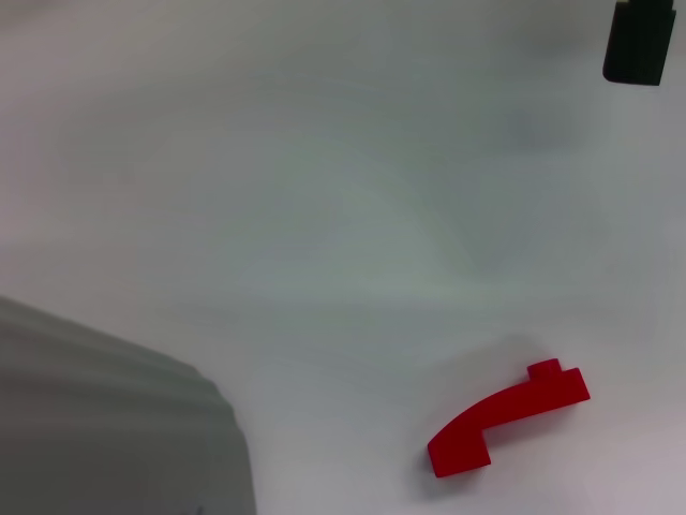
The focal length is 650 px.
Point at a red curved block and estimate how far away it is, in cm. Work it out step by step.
Location: (509, 416)
Edges: (432, 465), (579, 369)
Size in the image = sqrt((579 - 432)^2 + (465 - 369)^2) = 176 px
Actual size: about 4.9 cm
Depth = focal length * actual size / size in the image = 650 * 4.9 / 176 = 18.1 cm
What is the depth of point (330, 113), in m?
0.226
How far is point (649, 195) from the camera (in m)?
0.203
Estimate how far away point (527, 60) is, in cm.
21.9
